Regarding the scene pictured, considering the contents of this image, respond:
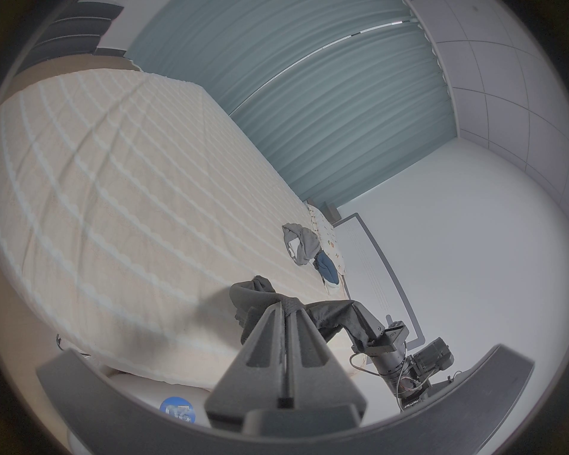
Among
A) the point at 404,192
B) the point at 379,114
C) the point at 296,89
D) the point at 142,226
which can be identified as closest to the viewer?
the point at 142,226

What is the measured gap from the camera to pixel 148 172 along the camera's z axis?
0.283 m

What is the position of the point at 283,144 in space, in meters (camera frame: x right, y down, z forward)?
(-0.013, -0.868, 1.499)

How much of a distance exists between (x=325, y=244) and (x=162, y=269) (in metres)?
1.127

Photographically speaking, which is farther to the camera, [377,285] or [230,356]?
[377,285]

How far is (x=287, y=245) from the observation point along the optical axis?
73.9 centimetres

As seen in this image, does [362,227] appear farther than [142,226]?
Yes

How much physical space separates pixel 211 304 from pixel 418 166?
247.9cm

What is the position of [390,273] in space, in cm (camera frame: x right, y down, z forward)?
(89.0, 38.4, 111.3)

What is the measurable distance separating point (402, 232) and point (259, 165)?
55.56 inches

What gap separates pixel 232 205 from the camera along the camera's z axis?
53.2 centimetres

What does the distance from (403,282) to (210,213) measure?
4.527 feet

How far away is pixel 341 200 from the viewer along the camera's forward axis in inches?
78.00

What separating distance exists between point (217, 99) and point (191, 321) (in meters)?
1.739

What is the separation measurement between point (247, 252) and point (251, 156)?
30.38 inches

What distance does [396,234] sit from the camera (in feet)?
4.251

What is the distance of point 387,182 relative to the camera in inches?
69.13

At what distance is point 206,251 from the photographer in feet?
1.137

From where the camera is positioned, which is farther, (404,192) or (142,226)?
(404,192)

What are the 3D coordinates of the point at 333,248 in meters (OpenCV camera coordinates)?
(0.413, 0.177, 1.259)

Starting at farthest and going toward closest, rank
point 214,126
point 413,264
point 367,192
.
point 367,192 > point 413,264 > point 214,126

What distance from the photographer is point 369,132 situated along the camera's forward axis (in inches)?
55.51

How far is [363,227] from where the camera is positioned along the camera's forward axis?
1.587 meters
